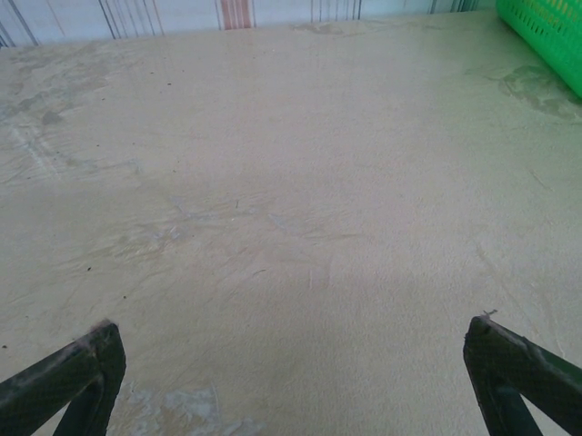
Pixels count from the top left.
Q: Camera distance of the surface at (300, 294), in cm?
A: The camera is 18 centimeters from the surface at (300, 294).
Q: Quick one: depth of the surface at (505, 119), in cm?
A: 26 centimeters or so.
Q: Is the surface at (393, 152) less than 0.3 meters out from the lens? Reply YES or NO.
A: YES
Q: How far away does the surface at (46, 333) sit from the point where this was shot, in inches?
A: The depth is 7 inches.
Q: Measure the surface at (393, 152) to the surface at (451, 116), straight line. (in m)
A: It's about 0.06 meters.
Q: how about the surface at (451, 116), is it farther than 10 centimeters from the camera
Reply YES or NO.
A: YES
